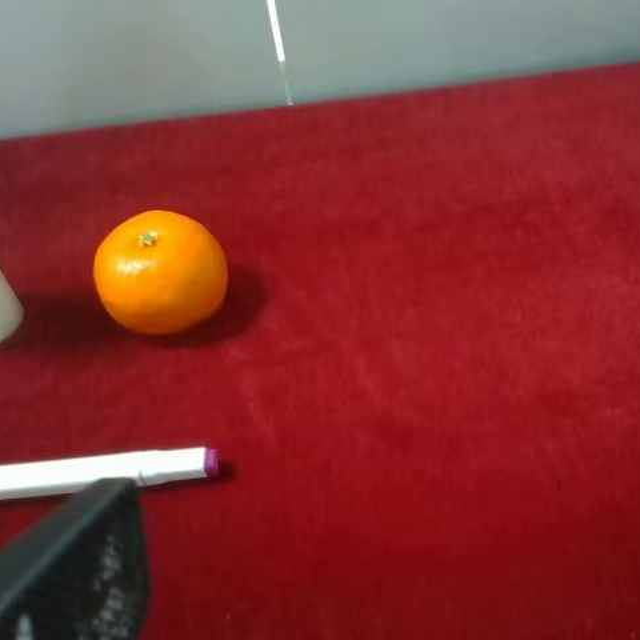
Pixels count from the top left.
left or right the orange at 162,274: left
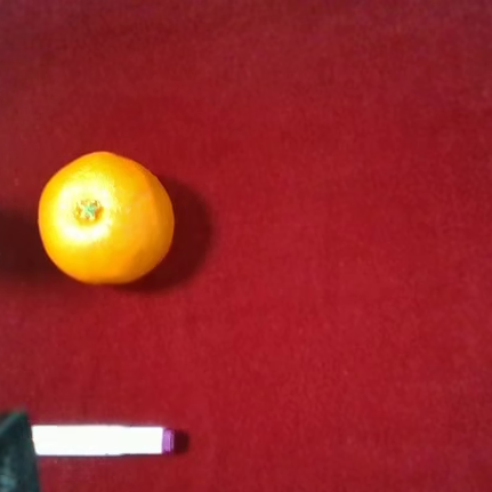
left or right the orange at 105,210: left
